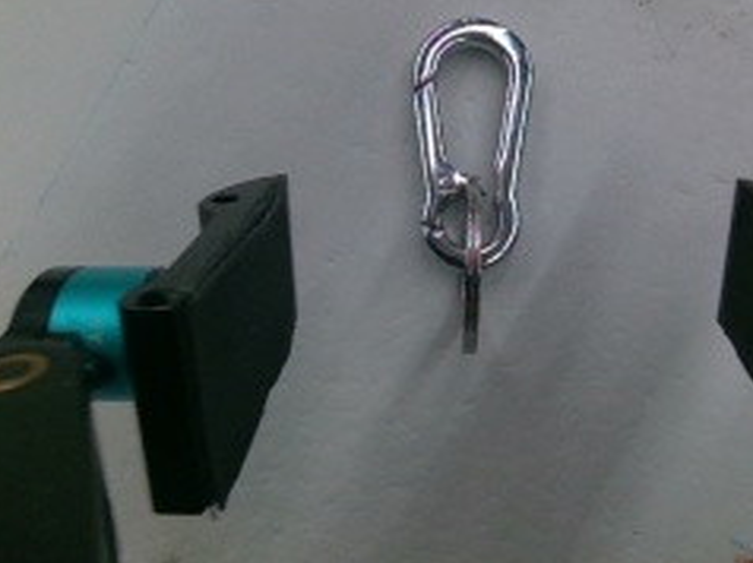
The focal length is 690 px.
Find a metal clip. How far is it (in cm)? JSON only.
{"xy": [472, 33], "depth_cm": 13.7}
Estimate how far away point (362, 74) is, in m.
0.14
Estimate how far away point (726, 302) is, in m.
0.10
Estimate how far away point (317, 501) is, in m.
0.13
